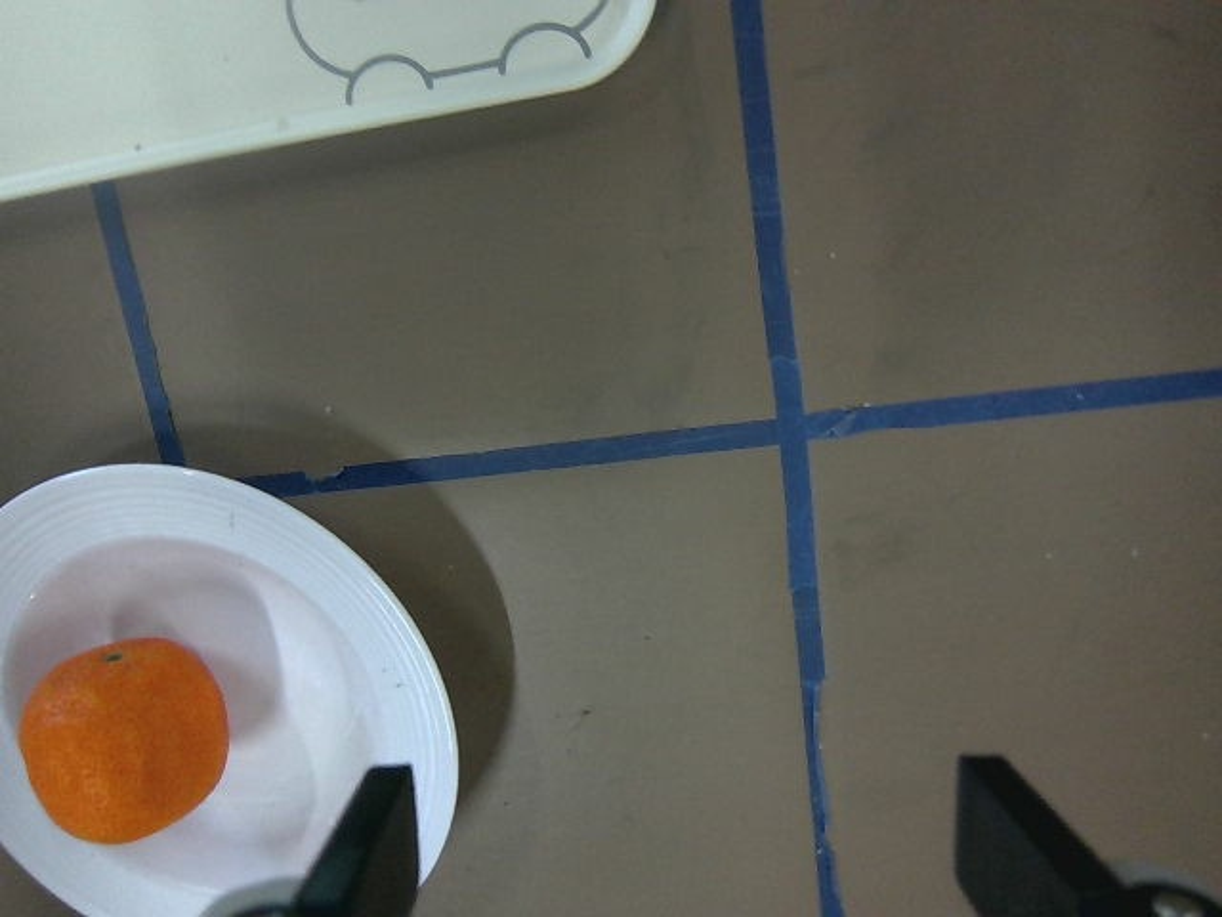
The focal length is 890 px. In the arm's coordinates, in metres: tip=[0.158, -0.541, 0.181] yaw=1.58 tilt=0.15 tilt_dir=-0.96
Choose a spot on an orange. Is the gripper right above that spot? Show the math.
Orange: at (125, 725)
Where the gripper would land: (704, 518)
Error right in the picture ≈ -0.209 m
Error up in the picture ≈ -0.064 m
Picture right, in the arm's axes = (cos(yaw), sin(yaw)) = (cos(1.58), sin(1.58)) = (-0.009, 1.000)
Picture up, in the arm's axes = (-sin(yaw), cos(yaw)) = (-1.000, -0.009)
Move = error right * picture right + error up * picture up = -0.209 * (-0.009, 1.000) + (-0.064) * (-1.000, -0.009) = (0.066, -0.208) m
Goal = tip + move = (0.158, -0.541) + (0.066, -0.208) = (0.224, -0.749) m
Length of the move = sqrt(0.066^2 + (-0.208)^2) = 0.218 m
Lined up (within 0.02 m)? 0.218 >= 0.02, so no
